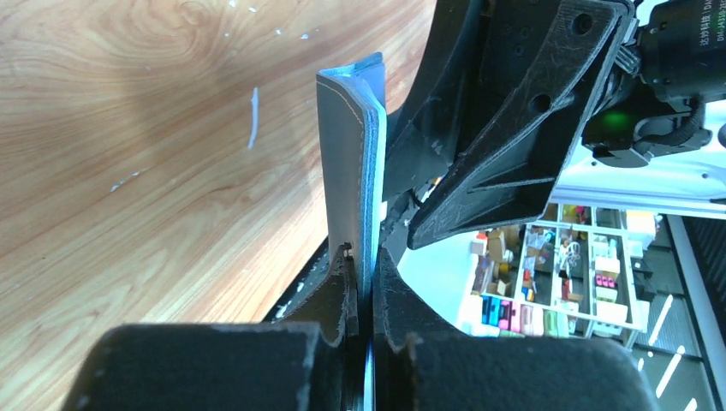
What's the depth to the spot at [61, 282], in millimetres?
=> 129
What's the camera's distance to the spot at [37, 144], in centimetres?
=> 11.9
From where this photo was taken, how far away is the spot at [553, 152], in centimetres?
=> 17.5
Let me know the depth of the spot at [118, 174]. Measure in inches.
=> 5.6
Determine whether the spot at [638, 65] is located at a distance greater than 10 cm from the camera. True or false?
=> True
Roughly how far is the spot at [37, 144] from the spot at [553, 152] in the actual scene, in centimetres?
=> 20.3
